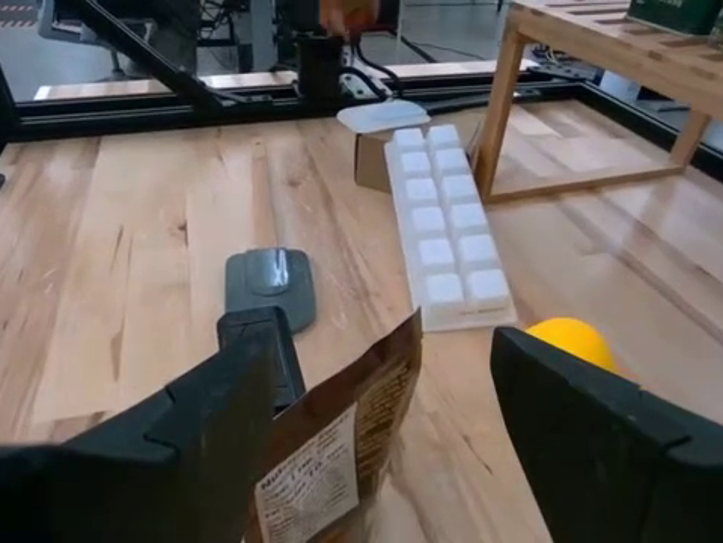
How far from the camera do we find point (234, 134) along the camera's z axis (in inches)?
21.62

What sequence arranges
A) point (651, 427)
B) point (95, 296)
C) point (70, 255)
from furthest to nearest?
point (70, 255)
point (95, 296)
point (651, 427)

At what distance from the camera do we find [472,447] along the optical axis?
0.263 m

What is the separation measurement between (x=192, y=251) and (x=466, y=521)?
0.894 ft

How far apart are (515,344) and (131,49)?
53.6cm

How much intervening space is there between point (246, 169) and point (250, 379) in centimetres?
43.5

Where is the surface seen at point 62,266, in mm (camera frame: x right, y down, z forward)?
(-228, -4, 360)

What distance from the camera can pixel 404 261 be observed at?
1.265 ft

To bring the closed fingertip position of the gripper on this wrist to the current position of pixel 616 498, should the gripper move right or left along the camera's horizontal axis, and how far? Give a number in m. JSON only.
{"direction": "right", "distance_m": 0.029}

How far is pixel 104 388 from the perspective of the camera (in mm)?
278

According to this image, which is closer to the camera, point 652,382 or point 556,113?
point 652,382

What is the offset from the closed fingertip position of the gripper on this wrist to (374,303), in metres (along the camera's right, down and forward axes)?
(0.002, 0.005, 0.237)

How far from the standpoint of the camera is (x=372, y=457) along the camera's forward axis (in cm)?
18.0

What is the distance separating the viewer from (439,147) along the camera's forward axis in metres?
0.401

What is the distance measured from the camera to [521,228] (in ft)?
1.418

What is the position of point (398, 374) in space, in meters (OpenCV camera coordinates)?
(0.012, 0.035, 0.165)

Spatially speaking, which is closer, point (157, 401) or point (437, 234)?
point (157, 401)

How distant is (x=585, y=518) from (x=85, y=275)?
0.369 meters

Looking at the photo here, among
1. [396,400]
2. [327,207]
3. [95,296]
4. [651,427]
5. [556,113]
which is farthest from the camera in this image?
[556,113]

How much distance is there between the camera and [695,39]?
11.28 inches

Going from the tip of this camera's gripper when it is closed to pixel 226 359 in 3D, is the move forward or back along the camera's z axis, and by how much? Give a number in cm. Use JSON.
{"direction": "back", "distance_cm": 2.5}

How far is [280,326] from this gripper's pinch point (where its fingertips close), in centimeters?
11.2

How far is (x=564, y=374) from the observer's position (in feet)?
0.268

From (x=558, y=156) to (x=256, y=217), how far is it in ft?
1.123

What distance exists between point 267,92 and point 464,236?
1.267 feet

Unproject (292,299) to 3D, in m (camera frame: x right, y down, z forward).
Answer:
(-0.048, 0.019, 0.336)

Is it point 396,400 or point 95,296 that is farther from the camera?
point 95,296
